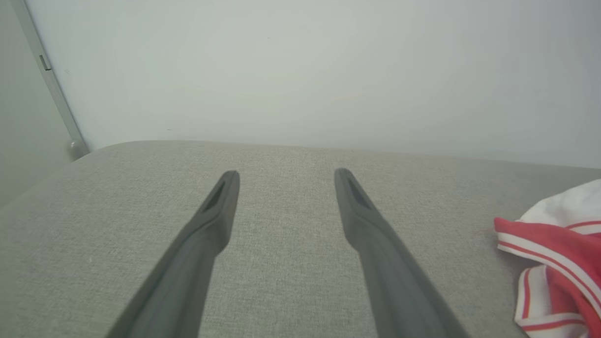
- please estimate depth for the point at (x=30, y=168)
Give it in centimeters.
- 52.6cm
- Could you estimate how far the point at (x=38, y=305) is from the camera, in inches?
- 6.9in
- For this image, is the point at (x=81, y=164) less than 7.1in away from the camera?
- no
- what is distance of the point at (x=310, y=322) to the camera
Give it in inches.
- 6.9in
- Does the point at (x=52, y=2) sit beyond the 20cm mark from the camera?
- yes
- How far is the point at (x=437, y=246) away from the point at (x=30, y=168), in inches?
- 32.7in
